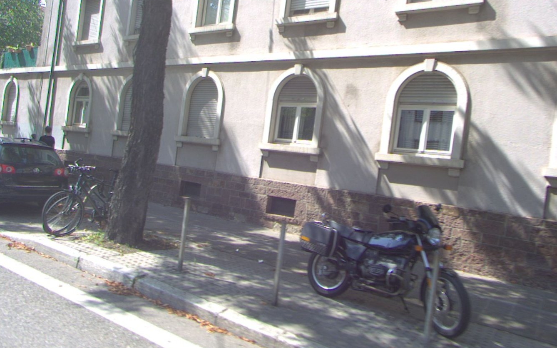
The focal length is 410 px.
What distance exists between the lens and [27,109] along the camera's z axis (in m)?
17.0

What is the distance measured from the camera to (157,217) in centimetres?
950

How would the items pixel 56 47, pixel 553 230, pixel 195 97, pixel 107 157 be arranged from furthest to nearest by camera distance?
pixel 56 47, pixel 107 157, pixel 195 97, pixel 553 230

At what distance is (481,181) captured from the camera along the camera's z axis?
7447mm

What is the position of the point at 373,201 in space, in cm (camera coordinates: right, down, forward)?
(198, 55, 850)

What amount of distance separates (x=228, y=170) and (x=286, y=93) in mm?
2470

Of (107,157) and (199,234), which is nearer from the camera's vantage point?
(199,234)

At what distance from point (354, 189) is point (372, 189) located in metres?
0.41

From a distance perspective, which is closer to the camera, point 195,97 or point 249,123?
point 249,123

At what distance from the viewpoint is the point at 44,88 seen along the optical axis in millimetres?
16307

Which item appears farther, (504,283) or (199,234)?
(199,234)

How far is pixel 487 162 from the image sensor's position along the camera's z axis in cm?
741

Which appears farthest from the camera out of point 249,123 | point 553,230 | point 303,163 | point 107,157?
point 107,157

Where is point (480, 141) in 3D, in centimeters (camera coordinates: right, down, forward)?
(372, -58, 751)

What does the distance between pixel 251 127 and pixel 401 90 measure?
12.6 ft

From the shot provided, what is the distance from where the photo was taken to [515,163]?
23.5 ft

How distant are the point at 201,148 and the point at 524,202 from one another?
308 inches

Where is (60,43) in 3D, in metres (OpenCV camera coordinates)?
(-8.33, -4.82, 15.87)

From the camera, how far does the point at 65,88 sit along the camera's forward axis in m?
15.4

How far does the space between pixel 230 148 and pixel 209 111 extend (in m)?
1.43

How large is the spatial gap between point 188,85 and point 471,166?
7.81m

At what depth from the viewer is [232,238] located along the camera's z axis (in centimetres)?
794

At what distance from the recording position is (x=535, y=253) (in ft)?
22.5
